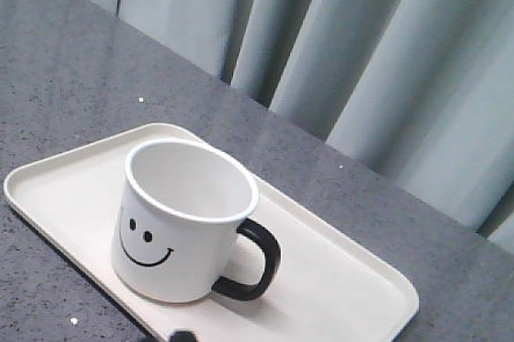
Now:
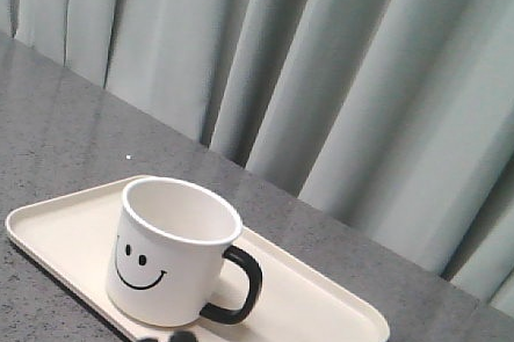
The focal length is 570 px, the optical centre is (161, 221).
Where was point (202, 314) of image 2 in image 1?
[214, 289]
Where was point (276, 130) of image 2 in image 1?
[304, 66]
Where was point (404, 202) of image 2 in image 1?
[443, 150]
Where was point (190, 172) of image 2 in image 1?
[208, 115]
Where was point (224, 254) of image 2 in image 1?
[238, 229]
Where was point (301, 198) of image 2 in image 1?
[329, 143]
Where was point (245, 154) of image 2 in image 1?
[270, 92]
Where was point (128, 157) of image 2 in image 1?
[140, 99]
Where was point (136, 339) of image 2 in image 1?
[141, 321]
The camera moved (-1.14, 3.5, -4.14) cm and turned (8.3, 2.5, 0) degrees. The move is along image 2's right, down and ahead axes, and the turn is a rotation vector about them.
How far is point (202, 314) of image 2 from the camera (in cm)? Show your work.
In image 1: (214, 289)
Lens distortion: small
With the camera's turn undone = (214, 289) rotated by (-8.3, -2.5, 0) degrees = (190, 374)
Disparity in y = 374 - 314 = 60 px
Pixels from centre = 374 - 221 = 153 px
Depth = (focal length × move down - pixels from centre × move ahead) / disparity = (570 × 3.5 - 153 × (-4.14)) / 60 = (1995 - (-633.42)) / 60 = 2628.42 / 60 = 43.8 cm
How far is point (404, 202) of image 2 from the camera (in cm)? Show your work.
In image 1: (443, 150)
Lens distortion: small
With the camera's turn undone = (443, 150) rotated by (-8.3, -2.5, 0) degrees = (411, 234)
Disparity in y = 234 - 202 = 32 px
Pixels from centre = 234 - 221 = 13 px
Depth = (focal length × move down - pixels from centre × move ahead) / disparity = (570 × 3.5 - 13 × (-4.14)) / 32 = (1995 - (-53.82)) / 32 = 2048.82 / 32 = 64.0 cm
